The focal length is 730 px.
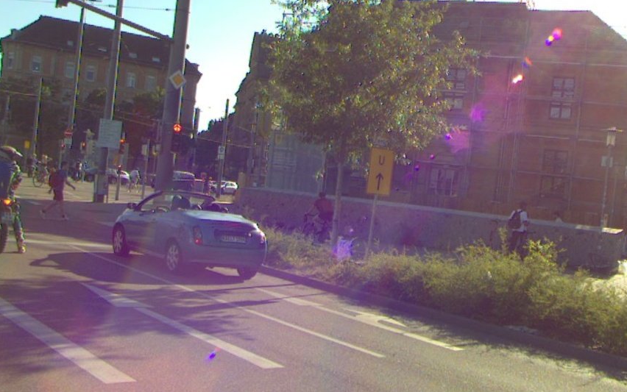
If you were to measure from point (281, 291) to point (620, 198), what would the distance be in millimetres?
31612

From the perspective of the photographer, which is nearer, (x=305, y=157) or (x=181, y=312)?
(x=181, y=312)

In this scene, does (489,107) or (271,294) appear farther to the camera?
(489,107)

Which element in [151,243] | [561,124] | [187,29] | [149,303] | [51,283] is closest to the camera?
[149,303]

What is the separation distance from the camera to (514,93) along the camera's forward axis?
39493 millimetres

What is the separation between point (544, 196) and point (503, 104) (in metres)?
5.59

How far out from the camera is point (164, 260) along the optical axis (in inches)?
517

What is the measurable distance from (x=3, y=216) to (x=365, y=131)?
6.32 metres

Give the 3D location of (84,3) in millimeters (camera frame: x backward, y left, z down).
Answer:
(-19542, 5894, -4809)

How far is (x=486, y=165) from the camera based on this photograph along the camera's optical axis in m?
40.0

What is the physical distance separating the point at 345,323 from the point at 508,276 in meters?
2.81

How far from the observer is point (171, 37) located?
69.7 ft

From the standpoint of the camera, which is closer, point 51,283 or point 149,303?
point 149,303

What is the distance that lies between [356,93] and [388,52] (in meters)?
1.12

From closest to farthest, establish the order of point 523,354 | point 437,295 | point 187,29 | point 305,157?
point 523,354
point 437,295
point 187,29
point 305,157

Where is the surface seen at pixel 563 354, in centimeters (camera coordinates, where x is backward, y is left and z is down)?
(-925, -328, 199)

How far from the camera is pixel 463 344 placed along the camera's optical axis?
907 cm

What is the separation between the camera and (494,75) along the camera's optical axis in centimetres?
4108

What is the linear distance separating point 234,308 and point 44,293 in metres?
2.35

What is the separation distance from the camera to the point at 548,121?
4049 cm

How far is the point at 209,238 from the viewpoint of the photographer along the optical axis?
12.6 m

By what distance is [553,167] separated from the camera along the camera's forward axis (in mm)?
45267

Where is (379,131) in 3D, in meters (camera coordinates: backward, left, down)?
(-14.12, -1.30, -1.22)
